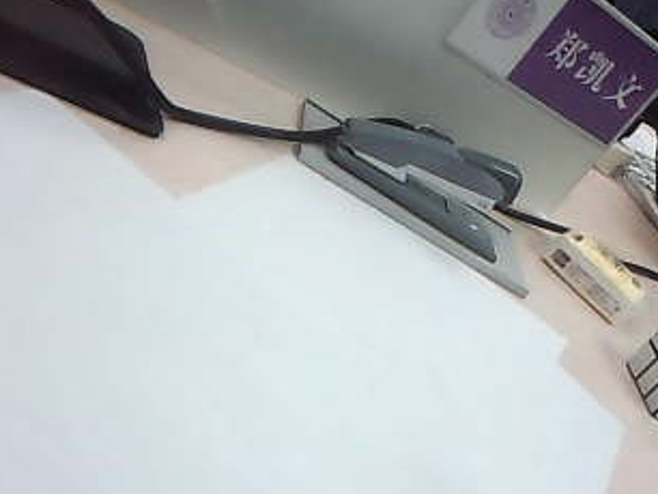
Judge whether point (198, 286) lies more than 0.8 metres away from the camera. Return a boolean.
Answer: False
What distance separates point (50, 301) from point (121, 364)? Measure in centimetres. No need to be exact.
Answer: 3 centimetres.
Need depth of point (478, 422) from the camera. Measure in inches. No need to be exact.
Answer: 19 inches.
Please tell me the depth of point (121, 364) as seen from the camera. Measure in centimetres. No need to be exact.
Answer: 36 centimetres.
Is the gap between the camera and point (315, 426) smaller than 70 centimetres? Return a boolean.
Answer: True
